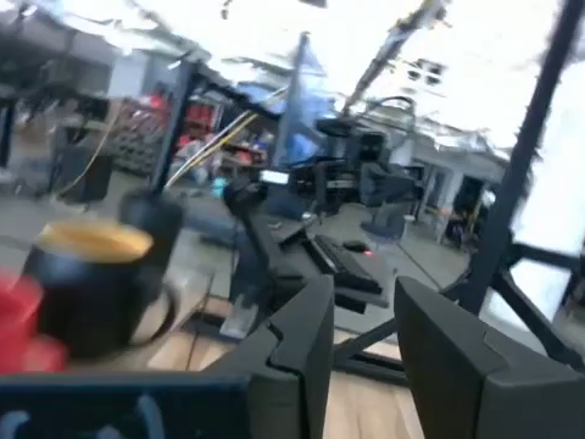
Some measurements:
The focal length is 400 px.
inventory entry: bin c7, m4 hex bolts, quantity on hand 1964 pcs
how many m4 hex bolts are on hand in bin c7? there are 1964 pcs on hand.
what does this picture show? a robot gripper's dark fingers in front of a blurry dark mug, with a robot arm and a cluttered lab or workshop behind.
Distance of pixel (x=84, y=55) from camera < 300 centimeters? no
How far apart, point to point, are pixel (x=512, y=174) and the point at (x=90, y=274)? The real-world distance between pixel (x=512, y=174) and the point at (x=90, y=274) is approximately 74 centimeters.
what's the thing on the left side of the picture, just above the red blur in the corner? a dark mug with a tan inside
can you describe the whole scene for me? it's a tilted view of a bright indoor workspace, with two dark gripper fingers poking up from the bottom. a blurry dark mug and something red sit on the left, and a black robot arm stands in the middle near a keyboard and mouse. dark frame posts and cluttered shelves fill out the background.
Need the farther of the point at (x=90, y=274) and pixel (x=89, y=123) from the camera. From the camera's viewpoint, the farther of the point at (x=90, y=274) and pixel (x=89, y=123) is pixel (x=89, y=123).
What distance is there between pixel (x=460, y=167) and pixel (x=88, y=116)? Pixel (x=88, y=116) lies at a distance from pixel (x=460, y=167) of about 335 centimeters.
